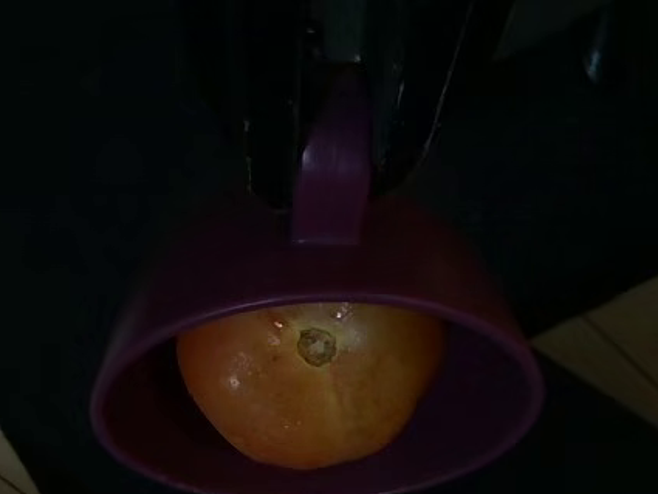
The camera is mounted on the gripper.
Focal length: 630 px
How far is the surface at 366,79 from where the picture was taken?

The estimated depth of the surface at 366,79 from the camera is 80 millimeters.

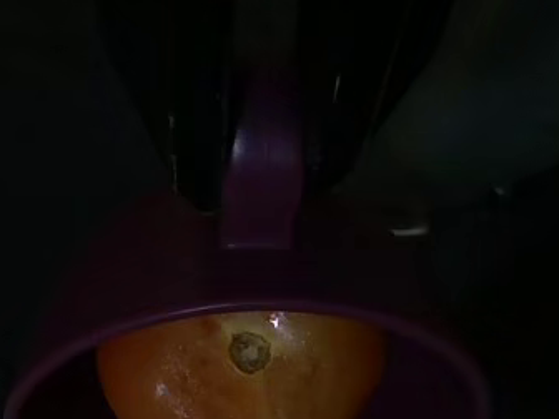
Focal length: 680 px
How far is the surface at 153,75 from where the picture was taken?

The estimated depth of the surface at 153,75 from the camera is 76 millimeters.

